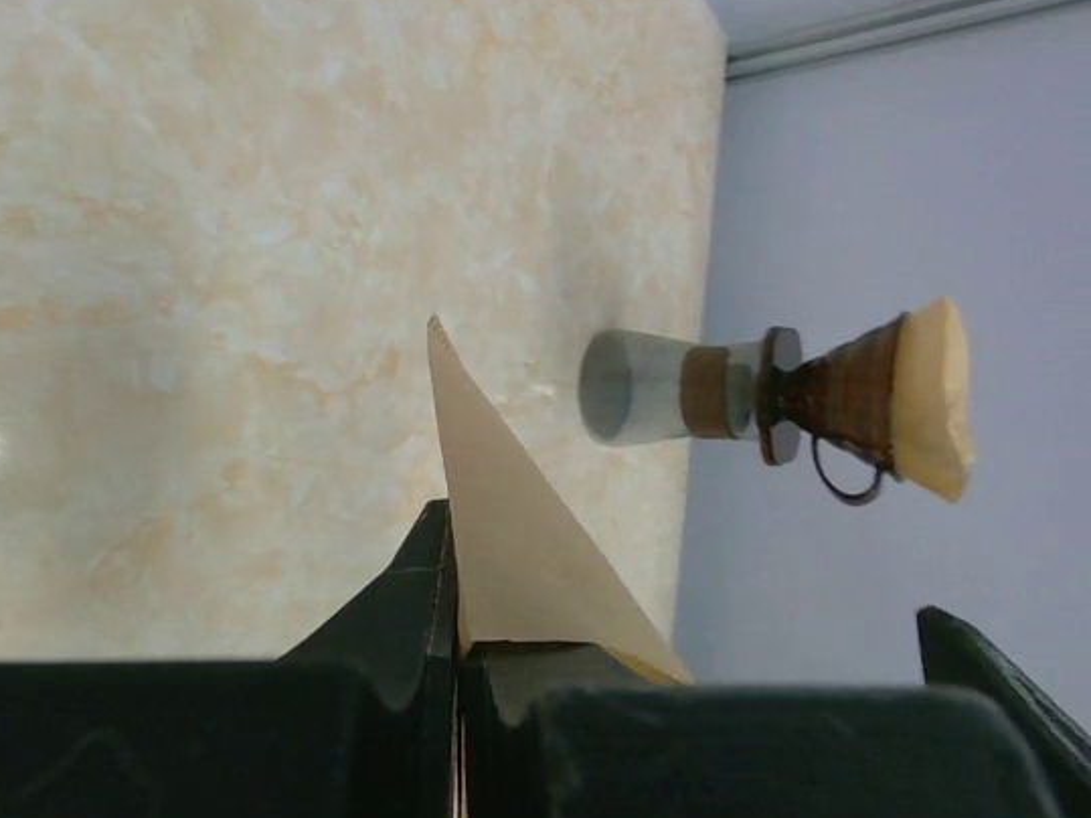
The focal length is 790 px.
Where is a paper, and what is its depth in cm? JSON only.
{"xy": [932, 369], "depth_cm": 44.1}
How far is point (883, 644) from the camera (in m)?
0.690
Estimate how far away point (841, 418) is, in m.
0.482
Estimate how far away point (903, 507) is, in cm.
69.6
